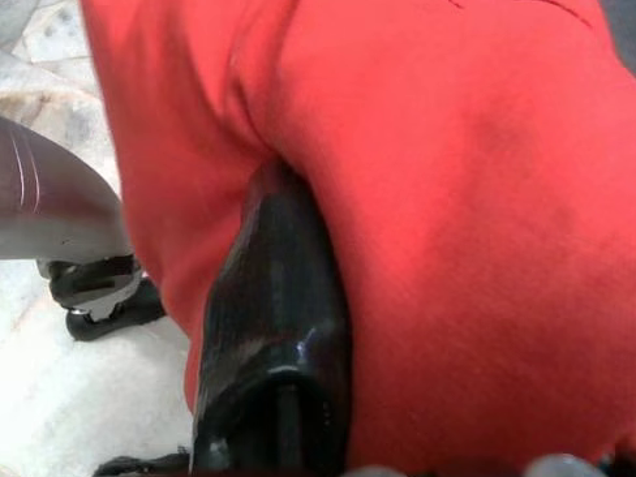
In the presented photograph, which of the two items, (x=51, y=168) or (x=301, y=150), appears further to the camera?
(x=51, y=168)

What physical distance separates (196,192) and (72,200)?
30.0 centimetres

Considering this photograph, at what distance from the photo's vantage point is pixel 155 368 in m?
0.755

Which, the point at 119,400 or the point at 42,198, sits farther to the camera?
the point at 119,400

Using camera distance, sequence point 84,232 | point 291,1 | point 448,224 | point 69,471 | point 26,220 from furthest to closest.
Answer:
point 69,471, point 84,232, point 26,220, point 291,1, point 448,224

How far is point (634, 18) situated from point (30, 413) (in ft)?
2.845

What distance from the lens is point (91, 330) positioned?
0.725 meters

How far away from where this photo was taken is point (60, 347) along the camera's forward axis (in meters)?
0.766

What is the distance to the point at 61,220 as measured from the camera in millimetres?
363

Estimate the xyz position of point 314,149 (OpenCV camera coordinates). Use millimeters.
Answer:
(-1, -11, 65)

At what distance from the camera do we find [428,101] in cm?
6.4

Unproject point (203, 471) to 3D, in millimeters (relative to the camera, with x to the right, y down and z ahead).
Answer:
(-13, 27, 62)

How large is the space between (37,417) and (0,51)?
28.72 inches

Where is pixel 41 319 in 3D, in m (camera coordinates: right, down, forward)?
(-0.425, 0.125, 0.781)

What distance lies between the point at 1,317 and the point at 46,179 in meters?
0.565

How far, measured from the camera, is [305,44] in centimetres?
7.5

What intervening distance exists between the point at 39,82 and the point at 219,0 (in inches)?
41.05

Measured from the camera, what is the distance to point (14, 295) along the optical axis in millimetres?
796

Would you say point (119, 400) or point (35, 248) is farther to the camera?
point (119, 400)

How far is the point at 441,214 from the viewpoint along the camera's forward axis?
58mm

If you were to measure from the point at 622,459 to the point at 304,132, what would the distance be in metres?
0.056

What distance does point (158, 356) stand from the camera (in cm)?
76.2

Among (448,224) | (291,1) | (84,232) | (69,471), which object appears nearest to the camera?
(448,224)
